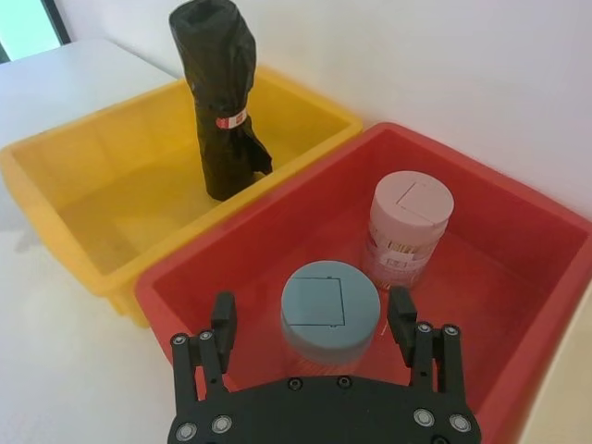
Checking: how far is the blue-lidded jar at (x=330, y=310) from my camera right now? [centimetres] I'd estimate 17.4 cm.
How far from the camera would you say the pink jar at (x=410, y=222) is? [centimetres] The pink jar at (x=410, y=222) sits about 21.8 cm away.
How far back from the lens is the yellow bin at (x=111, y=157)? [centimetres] The yellow bin at (x=111, y=157) sits about 33.9 cm away.
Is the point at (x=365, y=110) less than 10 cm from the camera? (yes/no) no
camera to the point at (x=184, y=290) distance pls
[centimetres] I'd say 22.3 cm.
